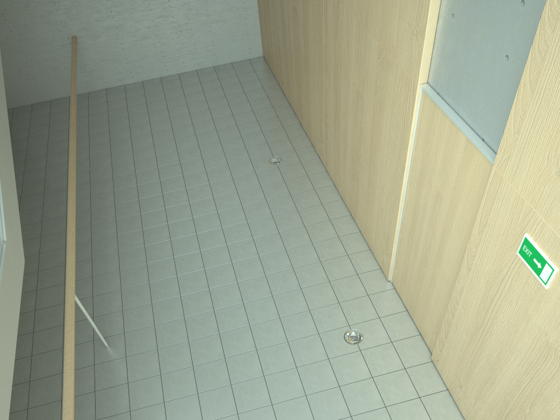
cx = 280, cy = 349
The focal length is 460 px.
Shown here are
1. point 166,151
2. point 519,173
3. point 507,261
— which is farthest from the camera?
point 166,151

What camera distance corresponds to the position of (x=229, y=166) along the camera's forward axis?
6.49 meters

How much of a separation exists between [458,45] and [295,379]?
2812mm

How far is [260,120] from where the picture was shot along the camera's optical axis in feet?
23.4

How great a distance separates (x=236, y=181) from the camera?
6.27 meters

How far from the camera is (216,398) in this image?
14.2 feet

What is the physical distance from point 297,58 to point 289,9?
0.56 m

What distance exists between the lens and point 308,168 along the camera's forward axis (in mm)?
6312

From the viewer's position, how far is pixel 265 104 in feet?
24.3

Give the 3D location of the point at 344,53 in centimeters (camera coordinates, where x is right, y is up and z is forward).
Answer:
(63, 290, 457)

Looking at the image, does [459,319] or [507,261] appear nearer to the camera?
[507,261]

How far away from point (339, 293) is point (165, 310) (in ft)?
6.20

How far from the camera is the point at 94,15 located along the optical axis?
733 cm

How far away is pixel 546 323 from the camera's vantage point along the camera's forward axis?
2.63 m

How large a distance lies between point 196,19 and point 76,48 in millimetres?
2000

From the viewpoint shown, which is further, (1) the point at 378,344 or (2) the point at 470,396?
(1) the point at 378,344

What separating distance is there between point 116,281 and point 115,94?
4.61 m

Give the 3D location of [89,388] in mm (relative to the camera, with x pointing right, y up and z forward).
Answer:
(-1858, -380, 4529)

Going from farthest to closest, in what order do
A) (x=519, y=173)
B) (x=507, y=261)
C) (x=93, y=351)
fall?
1. (x=93, y=351)
2. (x=507, y=261)
3. (x=519, y=173)

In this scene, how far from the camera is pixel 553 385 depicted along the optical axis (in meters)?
2.71

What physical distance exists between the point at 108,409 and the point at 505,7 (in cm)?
413

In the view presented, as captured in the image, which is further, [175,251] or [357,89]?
[175,251]

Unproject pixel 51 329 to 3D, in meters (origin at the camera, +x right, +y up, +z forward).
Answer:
(-2.46, 0.21, 5.01)
